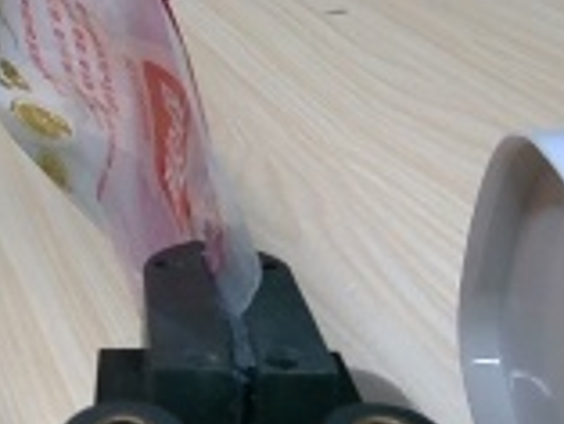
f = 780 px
### How far off is the point at (371, 170) from whoever took this picture in cm?
43 cm

### How far off is the point at (504, 224) from whoever took this picture in cm?
17 cm

### How far off is the point at (26, 264) from whoever took this picture in cm?
39 cm

### How far off is the point at (177, 149) from whoever took this picture in cm?
12 cm

### How far off is the point at (378, 339) from whoever took this picture in cm?
34 cm

### How far off is the point at (335, 300) from whoever took this picture in cm?
36 cm

### If I'm looking through this camera, how far away is the point at (217, 62) in cm?
53 cm

